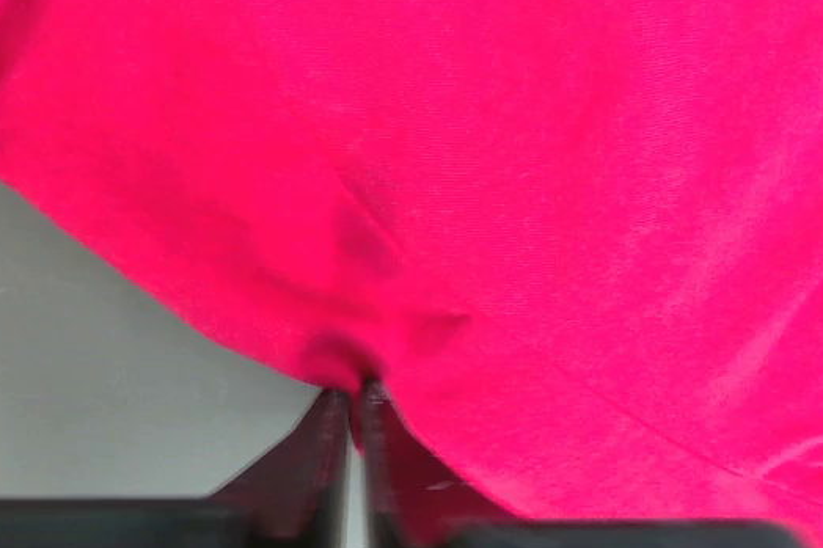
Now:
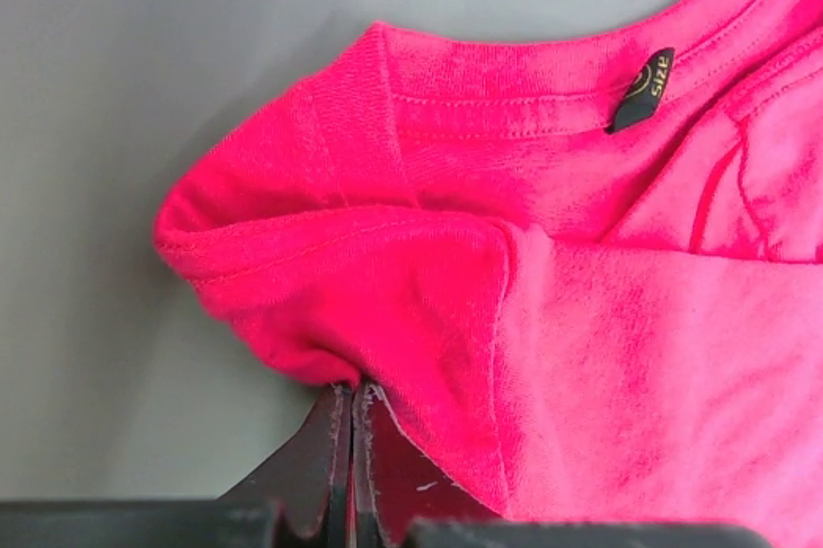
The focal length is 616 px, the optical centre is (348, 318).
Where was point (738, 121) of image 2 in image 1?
out of view
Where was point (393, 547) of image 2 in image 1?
on the gripper
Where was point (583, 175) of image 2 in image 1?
out of view
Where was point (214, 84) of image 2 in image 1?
out of view
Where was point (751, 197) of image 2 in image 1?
out of view
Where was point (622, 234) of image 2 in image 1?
out of view
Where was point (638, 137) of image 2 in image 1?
out of view
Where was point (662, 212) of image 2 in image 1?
out of view
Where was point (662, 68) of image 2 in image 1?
out of view
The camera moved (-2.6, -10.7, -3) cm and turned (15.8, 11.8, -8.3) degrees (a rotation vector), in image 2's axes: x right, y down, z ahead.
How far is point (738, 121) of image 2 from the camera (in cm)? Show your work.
Same point in image 1: out of view, so can't triangulate
Estimated depth ≈ 16.7 cm
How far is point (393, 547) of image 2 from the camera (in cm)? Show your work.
Same point in image 1: it moves with the camera, so can't triangulate
Estimated depth ≈ 4.2 cm
